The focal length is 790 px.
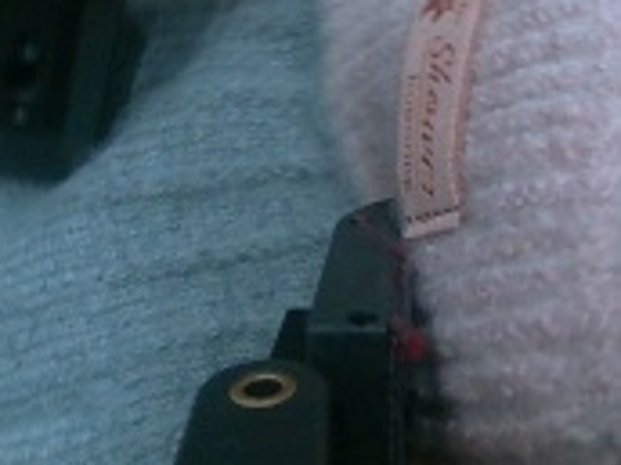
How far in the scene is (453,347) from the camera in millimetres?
81

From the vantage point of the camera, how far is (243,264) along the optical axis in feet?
0.380

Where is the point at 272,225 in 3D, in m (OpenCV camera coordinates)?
(-0.005, -0.001, 0.117)

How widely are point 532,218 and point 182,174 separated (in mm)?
62

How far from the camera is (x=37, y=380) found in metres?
0.118

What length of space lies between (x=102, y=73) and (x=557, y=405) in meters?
0.078

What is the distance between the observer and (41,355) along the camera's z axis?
0.390 ft

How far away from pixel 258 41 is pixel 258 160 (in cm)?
2.8

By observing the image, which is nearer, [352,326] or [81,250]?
[352,326]

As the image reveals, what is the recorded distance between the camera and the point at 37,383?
4.64 inches

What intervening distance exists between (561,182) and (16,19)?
7.9 cm

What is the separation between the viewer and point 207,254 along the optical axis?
0.384 feet

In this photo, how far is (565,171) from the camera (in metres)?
0.074

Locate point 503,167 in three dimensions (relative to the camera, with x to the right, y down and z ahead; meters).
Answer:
(0.020, -0.007, 0.079)

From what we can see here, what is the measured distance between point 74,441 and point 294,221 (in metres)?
0.043

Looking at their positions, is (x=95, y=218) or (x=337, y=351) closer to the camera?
(x=337, y=351)

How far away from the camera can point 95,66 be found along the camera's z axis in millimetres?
118

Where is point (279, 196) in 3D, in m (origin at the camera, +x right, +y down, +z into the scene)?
(-0.004, -0.005, 0.118)

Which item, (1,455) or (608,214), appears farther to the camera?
(1,455)

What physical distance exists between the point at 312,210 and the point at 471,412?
0.047m

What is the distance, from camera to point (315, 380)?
72 mm
